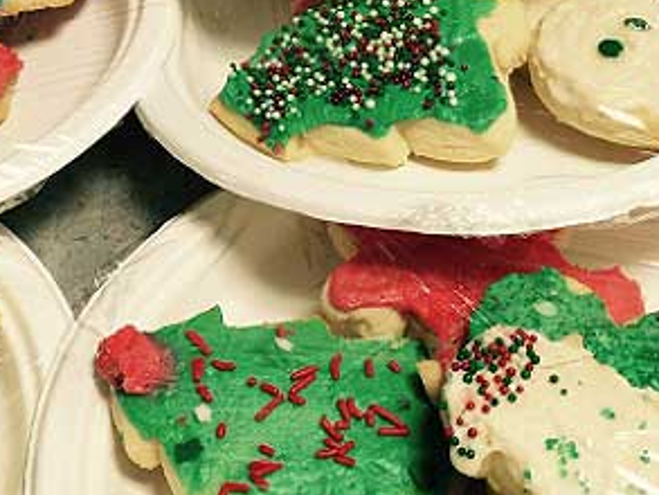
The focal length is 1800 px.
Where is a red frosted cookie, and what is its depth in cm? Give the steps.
Position in the image: (446, 280)
Opposite edges: (325, 284), (630, 277)
Span in the image = sqrt((630 - 325)^2 + (284 - 277)^2) = 305 px
Real span ≈ 9.0 cm
Depth = focal length * real span / span in the image = 1800 * 9.0 / 305 = 53.1 cm
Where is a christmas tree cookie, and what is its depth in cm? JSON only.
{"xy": [282, 439], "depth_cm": 50.3}
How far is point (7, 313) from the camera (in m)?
0.556
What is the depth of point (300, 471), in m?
0.496
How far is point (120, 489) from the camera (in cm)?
51.8
